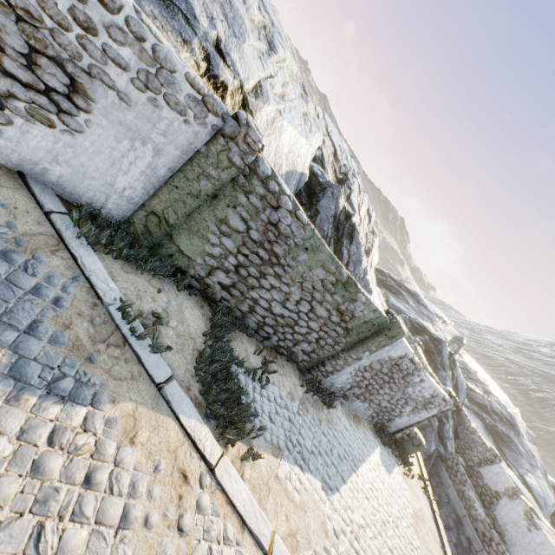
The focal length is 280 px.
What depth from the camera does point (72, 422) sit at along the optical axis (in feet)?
9.89

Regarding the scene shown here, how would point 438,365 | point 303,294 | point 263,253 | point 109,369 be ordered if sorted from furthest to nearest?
point 438,365 > point 303,294 > point 263,253 > point 109,369

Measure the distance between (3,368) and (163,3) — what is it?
18.6 ft

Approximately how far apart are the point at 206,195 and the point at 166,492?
14.5 ft

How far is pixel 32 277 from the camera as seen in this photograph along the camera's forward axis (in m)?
3.55

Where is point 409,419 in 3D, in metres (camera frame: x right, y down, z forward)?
(5.32, 5.70, 11.16)

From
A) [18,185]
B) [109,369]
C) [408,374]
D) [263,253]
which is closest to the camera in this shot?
[109,369]

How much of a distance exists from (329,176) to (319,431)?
34.4 feet

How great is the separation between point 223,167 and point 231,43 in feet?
8.51

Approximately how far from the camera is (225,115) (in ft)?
14.6

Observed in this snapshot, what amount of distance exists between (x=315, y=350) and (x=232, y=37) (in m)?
7.51

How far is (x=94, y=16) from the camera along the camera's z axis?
10.9ft

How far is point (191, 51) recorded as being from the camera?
180 inches

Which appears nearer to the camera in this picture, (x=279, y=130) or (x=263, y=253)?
(x=263, y=253)

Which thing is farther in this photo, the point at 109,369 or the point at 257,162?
the point at 257,162

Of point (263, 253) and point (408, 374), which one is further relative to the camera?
point (408, 374)

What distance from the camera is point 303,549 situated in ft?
15.1

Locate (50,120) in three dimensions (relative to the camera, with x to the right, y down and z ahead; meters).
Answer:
(-3.20, -2.21, 3.92)

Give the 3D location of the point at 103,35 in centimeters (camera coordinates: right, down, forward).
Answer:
(-217, -302, 346)

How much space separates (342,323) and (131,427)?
538cm

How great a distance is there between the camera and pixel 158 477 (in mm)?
3412

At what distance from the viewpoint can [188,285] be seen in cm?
620

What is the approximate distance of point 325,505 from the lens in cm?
576
